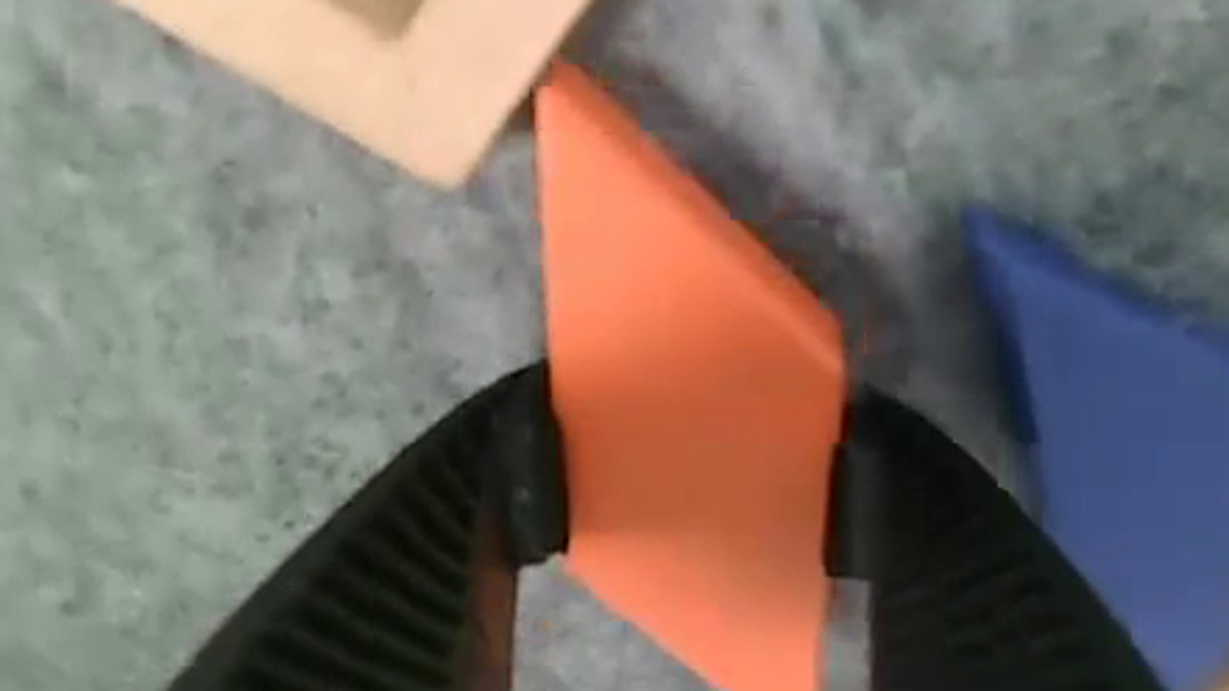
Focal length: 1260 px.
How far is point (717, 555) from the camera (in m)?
0.117
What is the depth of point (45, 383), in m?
0.126
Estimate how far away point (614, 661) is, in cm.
14.1
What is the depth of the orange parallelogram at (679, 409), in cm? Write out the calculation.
Physical span ≈ 2.6 cm
Opposite edges: (555, 416), (844, 401)
Span in the image = √((844 - 555)² + (416 - 401)²) = 289 px
Distance = focal length · physical span / span in the image = 1260 · 2.6 / 289 = 11.3 cm
